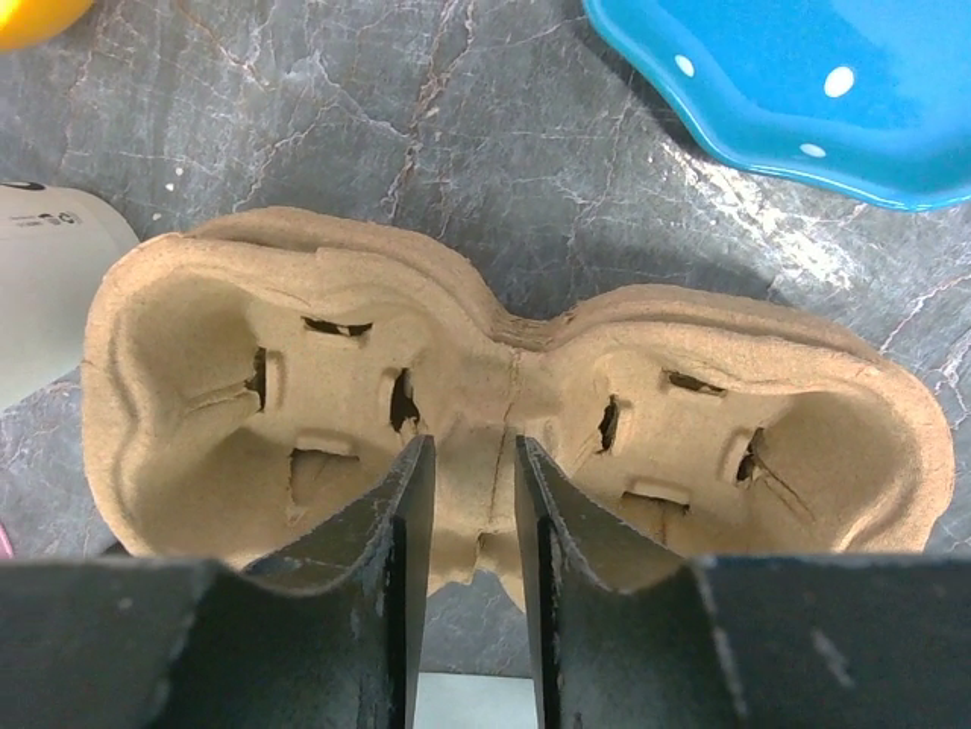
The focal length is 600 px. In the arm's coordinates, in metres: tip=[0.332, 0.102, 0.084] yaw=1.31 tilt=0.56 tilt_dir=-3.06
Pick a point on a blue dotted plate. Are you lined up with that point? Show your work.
Blue dotted plate: at (838, 94)
Spot straight below the gripper: (477, 443)
Offset right in the image ≈ 0.090 m
Offset up in the image ≈ 0.085 m
Image right, in the arm's axes = (cos(yaw), sin(yaw)) = (cos(1.31), sin(1.31)) = (0.258, 0.966)
Image up, in the arm's axes = (-sin(yaw), cos(yaw)) = (-0.966, 0.258)
Move = offset right × image right + offset up × image up = 0.090 × (0.258, 0.966) + 0.085 × (-0.966, 0.258) = (-0.059, 0.109) m
New position = tip + move = (0.332, 0.102) + (-0.059, 0.109) = (0.273, 0.211) m
Length of the move = √((-0.059)² + 0.109²) = 0.124 m
Lined up (within 0.02 m)? 0.124 ≥ 0.02, so no
